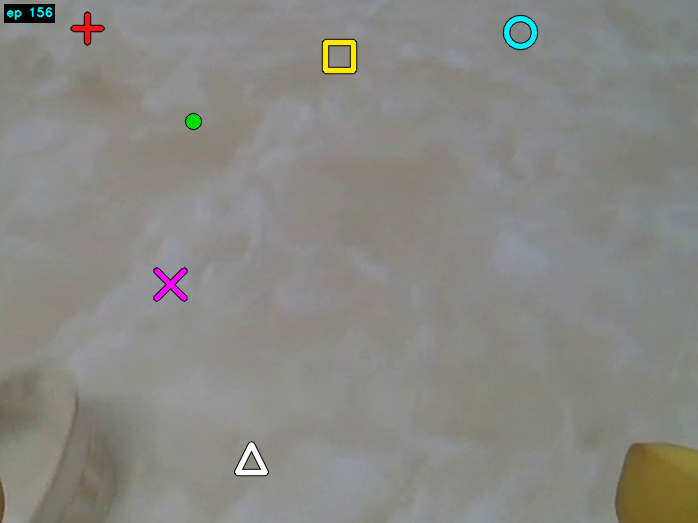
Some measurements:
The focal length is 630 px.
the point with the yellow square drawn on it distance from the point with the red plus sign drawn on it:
5 inches
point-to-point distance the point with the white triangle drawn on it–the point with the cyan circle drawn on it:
9 inches
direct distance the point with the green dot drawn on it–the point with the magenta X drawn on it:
3 inches
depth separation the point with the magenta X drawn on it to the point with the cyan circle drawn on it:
4 inches
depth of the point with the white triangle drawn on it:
7 inches
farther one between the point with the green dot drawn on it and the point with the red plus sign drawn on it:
the point with the red plus sign drawn on it
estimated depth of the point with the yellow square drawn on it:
11 inches
